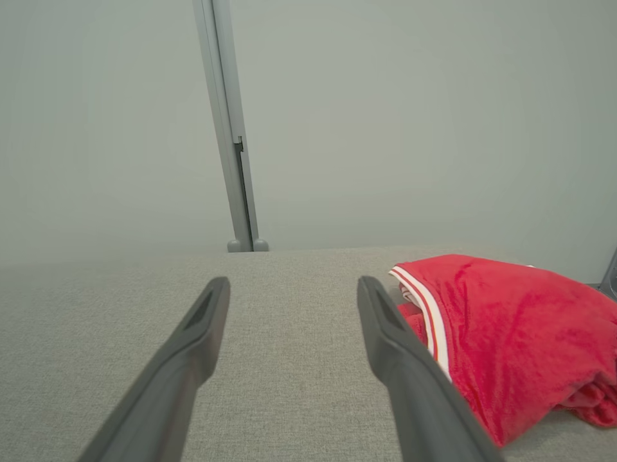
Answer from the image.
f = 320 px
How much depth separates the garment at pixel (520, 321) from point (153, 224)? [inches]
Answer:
Approximately 23 inches.
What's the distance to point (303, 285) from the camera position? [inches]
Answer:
Approximately 16 inches.
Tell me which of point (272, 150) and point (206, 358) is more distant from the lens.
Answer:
Point (272, 150).
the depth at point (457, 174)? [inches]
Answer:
Approximately 31 inches.
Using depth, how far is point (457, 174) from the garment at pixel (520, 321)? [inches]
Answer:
Approximately 23 inches.
